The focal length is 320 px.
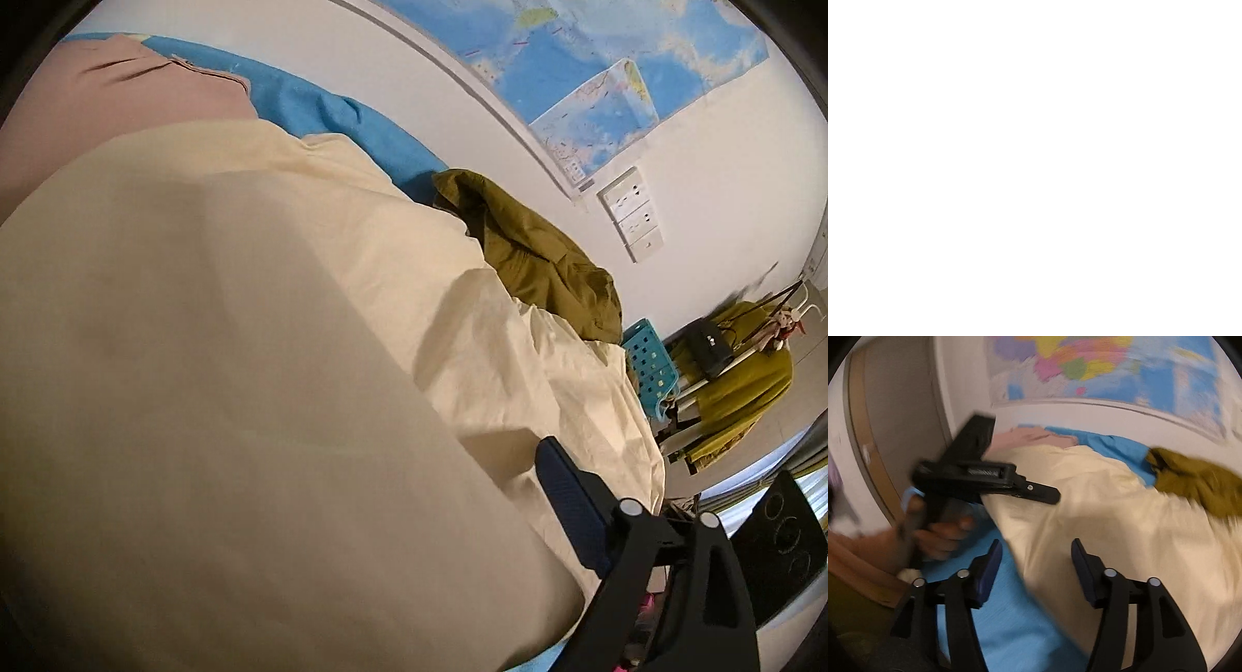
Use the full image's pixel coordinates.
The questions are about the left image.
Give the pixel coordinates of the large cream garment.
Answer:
(249, 392)

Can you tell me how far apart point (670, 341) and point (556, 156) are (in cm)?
102.6

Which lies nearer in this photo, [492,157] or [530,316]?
[530,316]

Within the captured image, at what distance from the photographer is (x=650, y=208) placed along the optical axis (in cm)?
40.1

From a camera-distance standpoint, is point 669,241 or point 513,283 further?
point 669,241

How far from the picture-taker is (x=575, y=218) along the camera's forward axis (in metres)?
0.42

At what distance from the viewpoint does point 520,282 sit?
12.42 inches

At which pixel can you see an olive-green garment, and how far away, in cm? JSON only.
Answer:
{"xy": [538, 258], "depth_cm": 30.7}

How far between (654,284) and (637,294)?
57 mm

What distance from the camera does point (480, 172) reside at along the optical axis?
34.0 cm

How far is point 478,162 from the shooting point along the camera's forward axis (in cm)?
32.7

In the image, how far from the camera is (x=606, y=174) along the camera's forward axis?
1.138 ft

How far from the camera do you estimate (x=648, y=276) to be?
1.902ft

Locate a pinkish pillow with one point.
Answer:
(104, 98)

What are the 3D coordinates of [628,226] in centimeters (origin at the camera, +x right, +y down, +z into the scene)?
(38.2, -22.8, 44.1)

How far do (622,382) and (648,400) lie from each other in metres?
0.62

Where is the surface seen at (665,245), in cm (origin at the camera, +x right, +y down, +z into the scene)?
(53.2, -23.0, 49.2)

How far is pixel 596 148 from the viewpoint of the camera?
30.8 cm

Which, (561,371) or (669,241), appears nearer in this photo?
(561,371)

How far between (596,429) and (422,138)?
333mm
